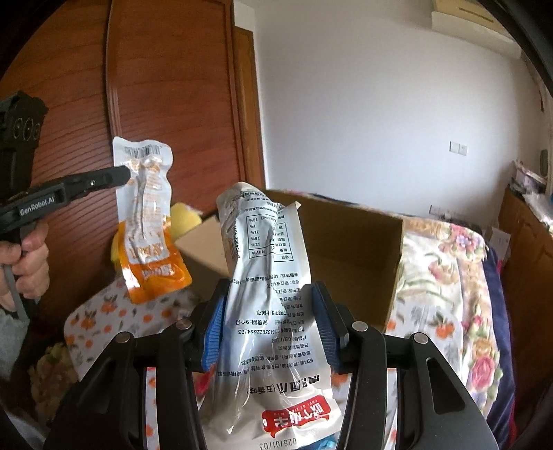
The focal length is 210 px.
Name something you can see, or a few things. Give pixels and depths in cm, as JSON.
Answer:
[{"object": "box", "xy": [349, 256], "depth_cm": 40.2}, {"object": "large silver snack bag", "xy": [270, 277], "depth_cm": 10.7}, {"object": "floral bedspread", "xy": [446, 277], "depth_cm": 63.4}]

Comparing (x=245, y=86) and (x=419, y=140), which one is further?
(x=245, y=86)

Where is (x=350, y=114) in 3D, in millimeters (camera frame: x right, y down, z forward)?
(695, -1008, 1572)

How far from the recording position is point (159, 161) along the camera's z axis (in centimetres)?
19.0

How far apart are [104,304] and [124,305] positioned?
0.061 meters

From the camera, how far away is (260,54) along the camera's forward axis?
5.426ft

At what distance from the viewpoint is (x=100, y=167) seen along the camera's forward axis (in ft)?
1.963

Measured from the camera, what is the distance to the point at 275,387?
0.251 ft

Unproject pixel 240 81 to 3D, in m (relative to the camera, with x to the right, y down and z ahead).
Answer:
(-0.179, -0.862, 1.016)

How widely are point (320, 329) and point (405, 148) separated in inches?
74.83

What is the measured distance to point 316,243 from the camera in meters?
0.435

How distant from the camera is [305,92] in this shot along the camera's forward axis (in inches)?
66.07

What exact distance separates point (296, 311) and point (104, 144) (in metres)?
0.896

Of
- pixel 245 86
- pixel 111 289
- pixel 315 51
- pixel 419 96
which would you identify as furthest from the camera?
pixel 245 86

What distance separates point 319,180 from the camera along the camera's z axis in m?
2.070

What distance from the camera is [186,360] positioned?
0.060m

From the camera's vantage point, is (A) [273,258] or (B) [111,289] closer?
(A) [273,258]

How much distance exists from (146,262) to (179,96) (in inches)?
36.24
